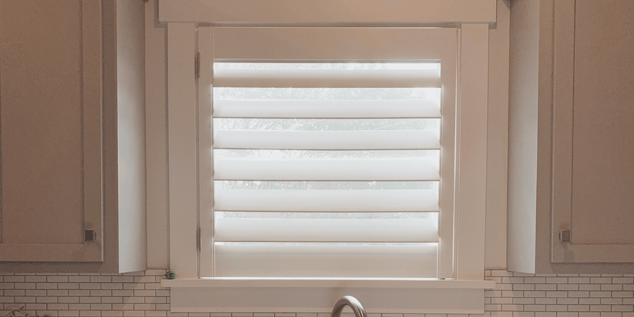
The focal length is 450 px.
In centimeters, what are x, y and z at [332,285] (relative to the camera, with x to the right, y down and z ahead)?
(6, 46, 165)

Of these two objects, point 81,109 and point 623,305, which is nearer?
point 81,109

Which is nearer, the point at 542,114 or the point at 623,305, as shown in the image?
the point at 542,114

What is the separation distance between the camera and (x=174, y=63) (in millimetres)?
1652

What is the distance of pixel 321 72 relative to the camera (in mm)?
1653

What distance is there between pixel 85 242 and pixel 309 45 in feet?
3.28

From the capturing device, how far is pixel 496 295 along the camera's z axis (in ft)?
5.66

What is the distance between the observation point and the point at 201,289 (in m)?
1.67

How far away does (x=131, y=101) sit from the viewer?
1.56m

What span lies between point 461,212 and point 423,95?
46 cm

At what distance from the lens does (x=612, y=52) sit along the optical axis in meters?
1.43

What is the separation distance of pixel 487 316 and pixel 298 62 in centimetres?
120

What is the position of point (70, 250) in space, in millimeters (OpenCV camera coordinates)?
(-774, 290, 1416)

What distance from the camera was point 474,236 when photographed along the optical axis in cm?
166

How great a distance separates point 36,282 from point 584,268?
1.97 m

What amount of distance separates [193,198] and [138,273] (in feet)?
1.21

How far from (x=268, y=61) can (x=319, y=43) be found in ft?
0.65

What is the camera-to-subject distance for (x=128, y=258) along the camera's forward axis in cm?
153

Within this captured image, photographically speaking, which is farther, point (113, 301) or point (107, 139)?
point (113, 301)

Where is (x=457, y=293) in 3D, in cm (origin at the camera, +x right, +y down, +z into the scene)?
(52, 50, 166)

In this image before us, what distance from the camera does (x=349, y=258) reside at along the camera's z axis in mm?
1663
